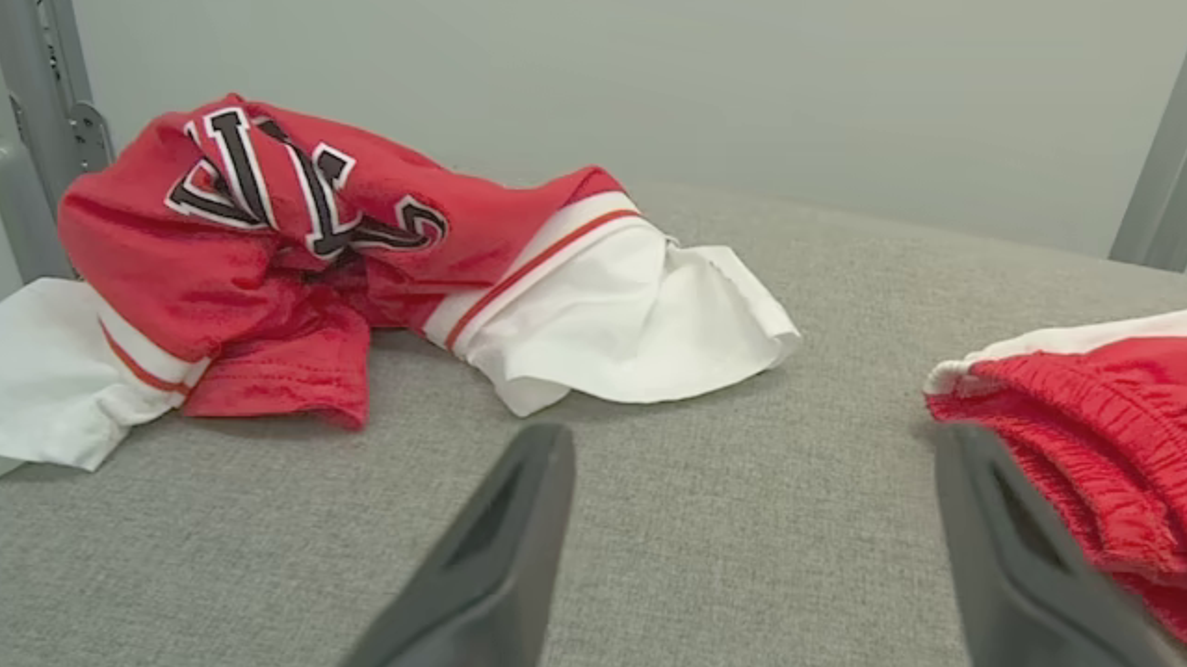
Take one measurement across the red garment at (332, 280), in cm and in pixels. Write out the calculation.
True size: about 9.3 cm
Edges: (306, 409), (363, 132)
Size in the image = sqrt((363 - 306)^2 + (409 - 132)^2) = 283 px
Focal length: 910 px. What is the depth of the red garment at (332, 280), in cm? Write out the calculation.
Depth = focal length * true size / size in the image = 910 * 9.3 / 283 = 29.9 cm
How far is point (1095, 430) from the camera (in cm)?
27.8
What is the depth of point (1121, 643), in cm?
7.4
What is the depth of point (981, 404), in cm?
30.8
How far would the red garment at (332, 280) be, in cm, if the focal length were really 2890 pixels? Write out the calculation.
Depth = focal length * true size / size in the image = 2890 * 9.3 / 283 = 95.0 cm
